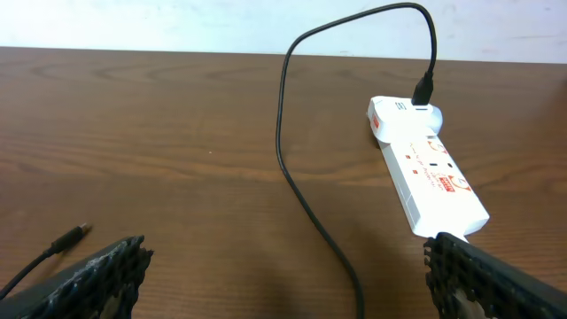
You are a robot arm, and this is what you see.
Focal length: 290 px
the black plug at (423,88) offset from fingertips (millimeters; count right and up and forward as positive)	+148, +14, +231
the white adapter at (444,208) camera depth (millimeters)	235
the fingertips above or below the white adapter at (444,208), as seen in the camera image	below
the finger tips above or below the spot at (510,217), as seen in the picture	below
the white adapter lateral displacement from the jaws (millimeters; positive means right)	+134
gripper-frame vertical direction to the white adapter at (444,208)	down
